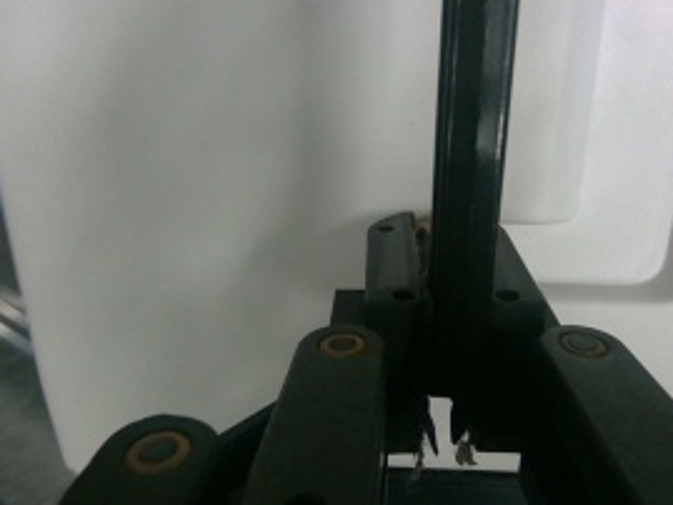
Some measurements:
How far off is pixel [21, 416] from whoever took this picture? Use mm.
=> 983 mm from the camera.
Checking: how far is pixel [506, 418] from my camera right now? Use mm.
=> Estimated at 81 mm.
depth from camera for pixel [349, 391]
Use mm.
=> About 66 mm from the camera.
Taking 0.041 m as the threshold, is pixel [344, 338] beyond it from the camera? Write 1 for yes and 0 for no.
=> 1
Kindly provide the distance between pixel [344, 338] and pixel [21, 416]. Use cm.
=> About 109.0 cm apart.
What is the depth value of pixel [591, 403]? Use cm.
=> 6.1 cm.
